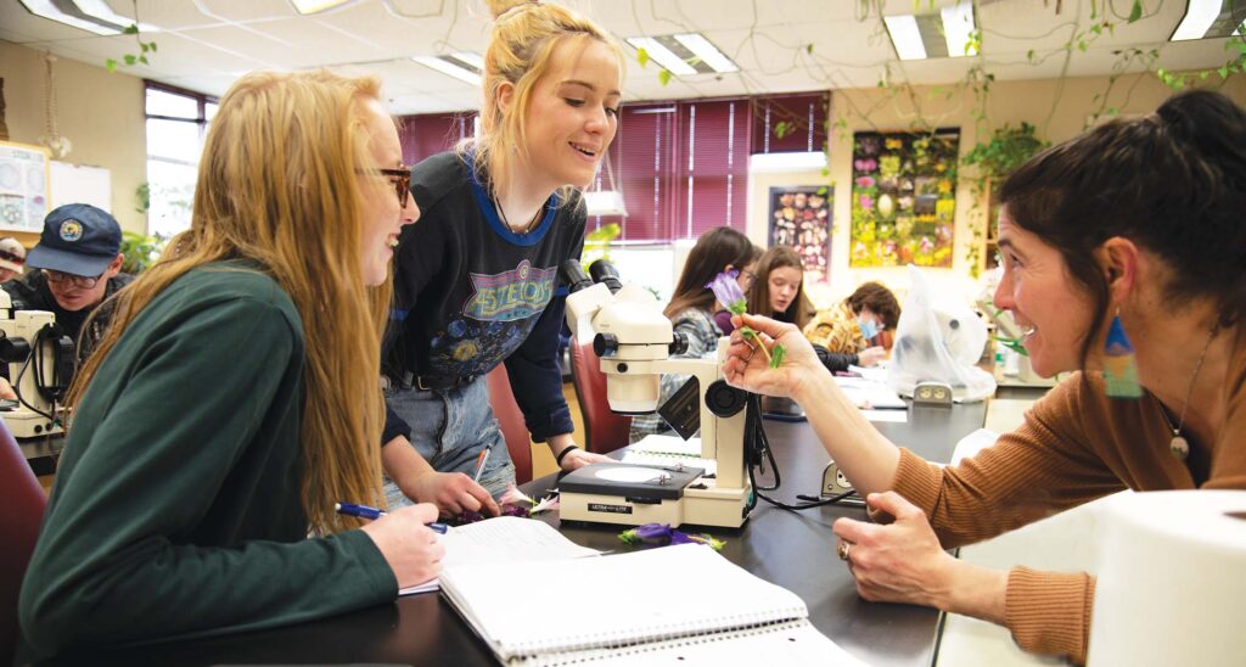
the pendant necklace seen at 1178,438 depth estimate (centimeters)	93.0
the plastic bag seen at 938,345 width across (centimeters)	31.3
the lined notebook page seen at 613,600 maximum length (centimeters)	26.3
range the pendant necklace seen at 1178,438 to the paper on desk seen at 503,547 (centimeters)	60.5
